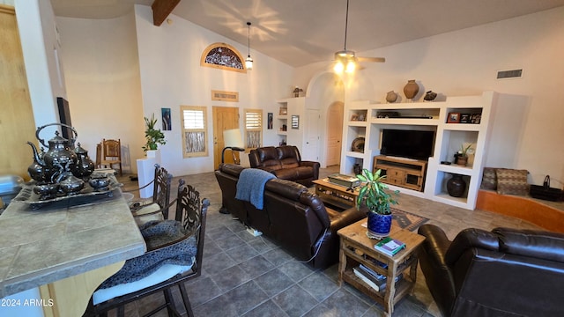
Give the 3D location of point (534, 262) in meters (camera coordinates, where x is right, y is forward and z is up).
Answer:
(1.42, 1.31, -0.59)

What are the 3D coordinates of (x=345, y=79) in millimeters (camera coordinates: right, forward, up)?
(1713, 6238, 2115)

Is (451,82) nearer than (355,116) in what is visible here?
Yes

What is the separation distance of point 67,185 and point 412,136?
5470 mm

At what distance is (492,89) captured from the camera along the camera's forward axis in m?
4.16

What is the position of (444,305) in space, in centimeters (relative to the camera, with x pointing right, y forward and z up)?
(118, 168, -106)

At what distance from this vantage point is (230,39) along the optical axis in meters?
6.55

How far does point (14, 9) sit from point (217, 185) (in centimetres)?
397

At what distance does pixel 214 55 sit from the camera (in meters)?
6.41

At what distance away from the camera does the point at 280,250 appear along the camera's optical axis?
2.75 meters

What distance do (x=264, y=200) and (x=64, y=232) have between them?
1683 millimetres

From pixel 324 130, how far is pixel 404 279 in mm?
5910

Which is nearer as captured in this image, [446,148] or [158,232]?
[158,232]

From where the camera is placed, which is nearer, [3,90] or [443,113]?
[3,90]

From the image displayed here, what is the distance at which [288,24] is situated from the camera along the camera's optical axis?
5176 mm

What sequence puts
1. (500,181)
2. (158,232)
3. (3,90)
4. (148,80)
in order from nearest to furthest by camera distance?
1. (158,232)
2. (3,90)
3. (500,181)
4. (148,80)

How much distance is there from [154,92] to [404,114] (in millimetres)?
5842

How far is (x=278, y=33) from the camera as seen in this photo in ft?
18.7

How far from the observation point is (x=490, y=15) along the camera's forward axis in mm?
3873

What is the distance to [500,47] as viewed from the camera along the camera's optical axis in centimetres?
402

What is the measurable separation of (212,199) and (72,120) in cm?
440

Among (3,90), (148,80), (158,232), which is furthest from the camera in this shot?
(148,80)

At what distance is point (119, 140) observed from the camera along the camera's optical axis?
6.02 metres
